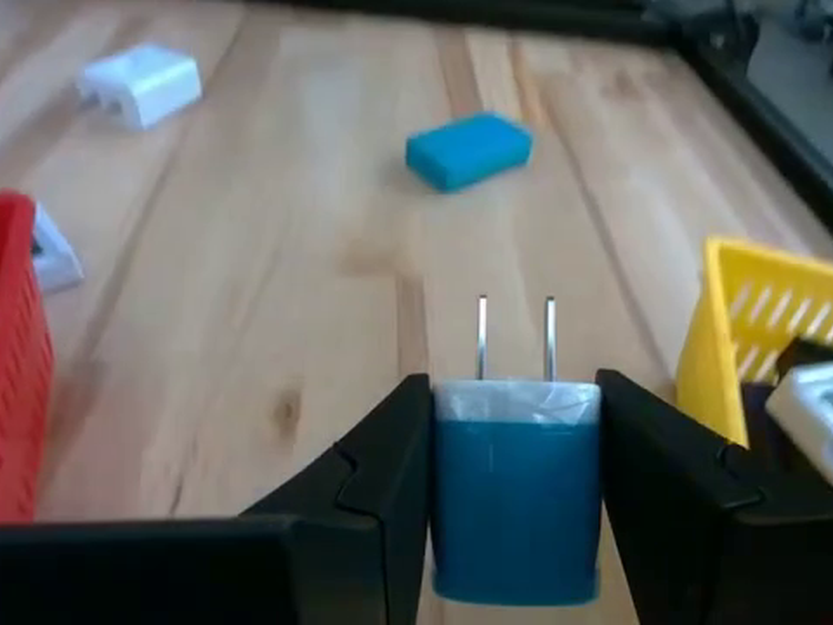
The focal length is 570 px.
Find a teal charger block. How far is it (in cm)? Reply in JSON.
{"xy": [479, 146], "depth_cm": 29.5}
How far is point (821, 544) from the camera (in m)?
0.045
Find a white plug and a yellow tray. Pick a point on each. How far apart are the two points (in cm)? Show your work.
White plug: pixel (139, 84), depth ≈ 27.9 cm
Yellow tray: pixel (780, 296), depth ≈ 19.5 cm
Offset across the image ≈ 29.2 cm
Depth offset = 27.9 - 19.5 = 8.4 cm
Straight-line distance = √(offset across the image² + depth offset²) = √(29.2² + 8.4²) = 30.4 cm
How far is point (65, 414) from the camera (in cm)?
17.6
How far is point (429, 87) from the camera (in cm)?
37.0
